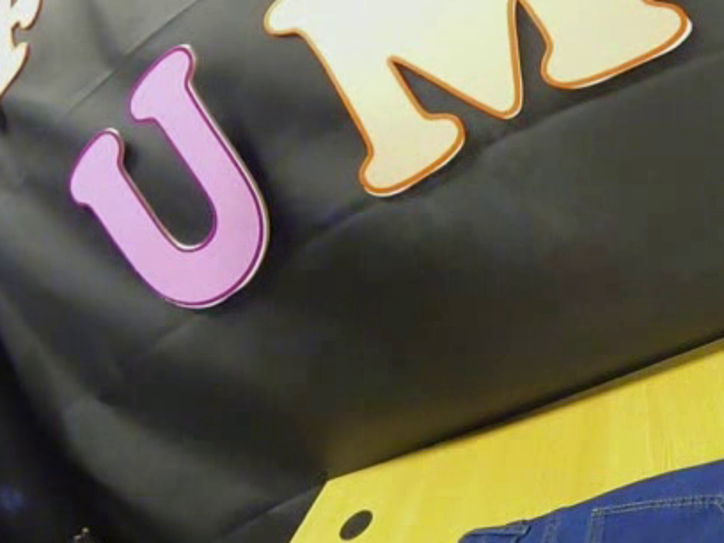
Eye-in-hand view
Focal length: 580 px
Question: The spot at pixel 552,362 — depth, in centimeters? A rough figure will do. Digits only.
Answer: 63

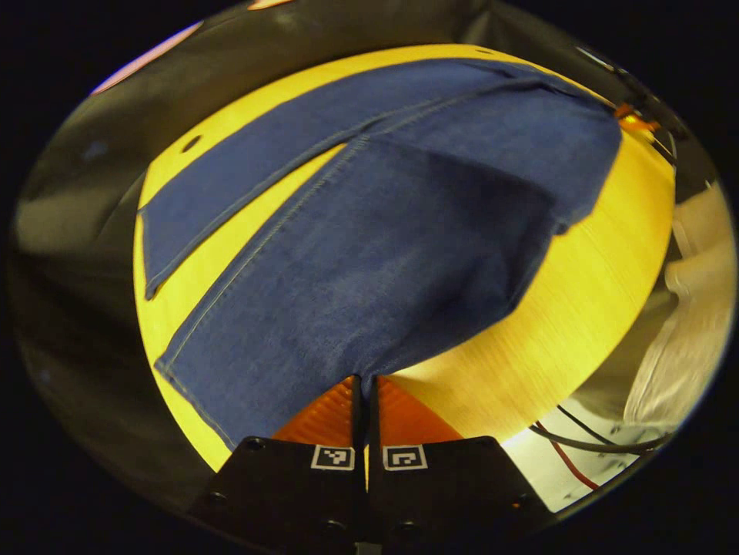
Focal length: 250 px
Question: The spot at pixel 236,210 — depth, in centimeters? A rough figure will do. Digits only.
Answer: 21

